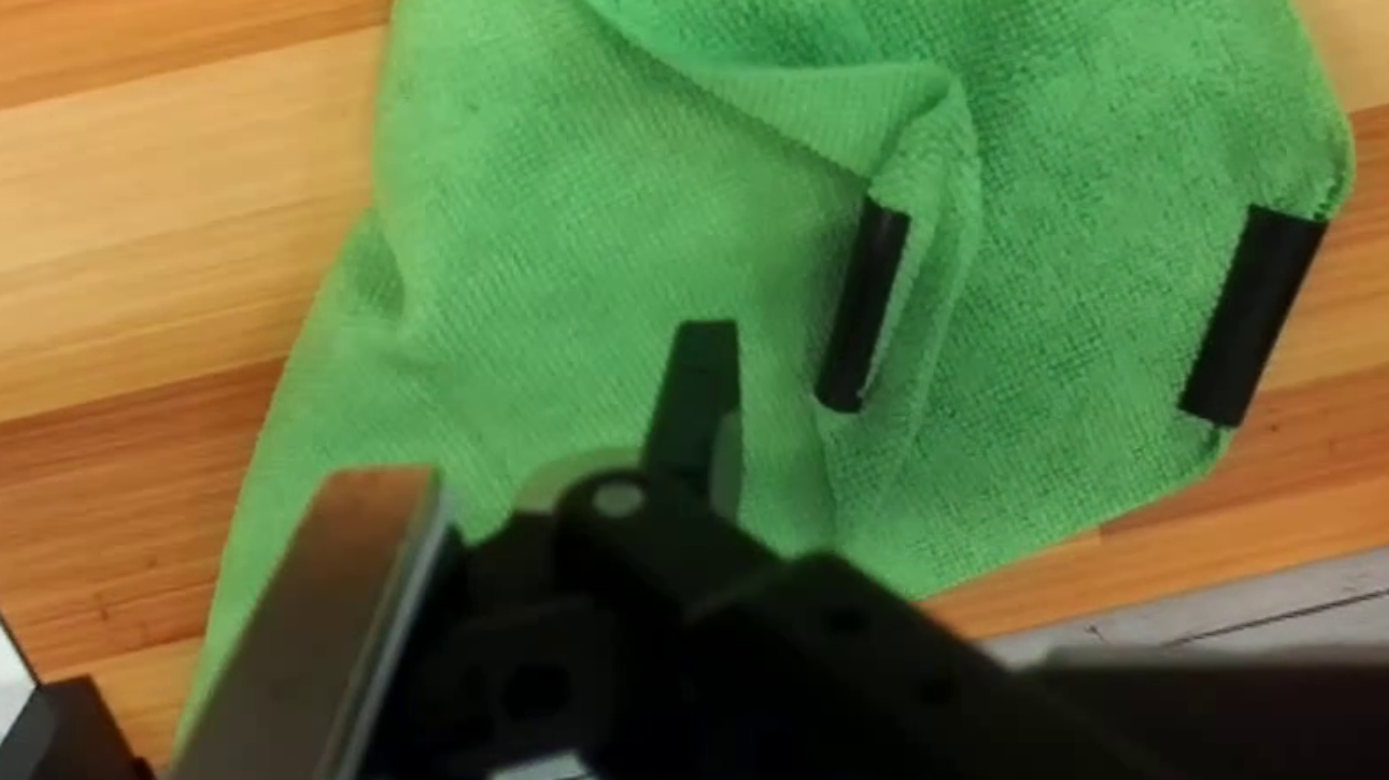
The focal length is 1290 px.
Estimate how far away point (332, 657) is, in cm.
9.2
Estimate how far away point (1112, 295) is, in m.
0.259
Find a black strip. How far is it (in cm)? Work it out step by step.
Position in the image: (1280, 240)
Edges: (1212, 423), (1289, 216)
Apparent span = √((1289 - 1212)² + (423 - 216)²) = 221 px
Physical span ≈ 4.5 cm
Depth = focal length × physical span / apparent span = 1290 × 4.5 / 221 = 26.3 cm
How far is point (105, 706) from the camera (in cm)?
28.1
